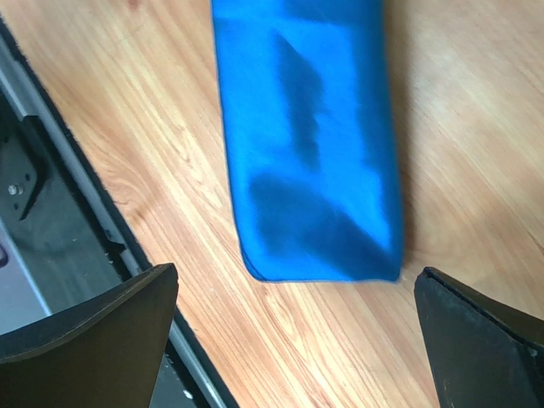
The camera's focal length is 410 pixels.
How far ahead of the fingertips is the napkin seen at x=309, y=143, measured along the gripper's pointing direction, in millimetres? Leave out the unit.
45
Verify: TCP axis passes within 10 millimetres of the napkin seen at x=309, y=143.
no
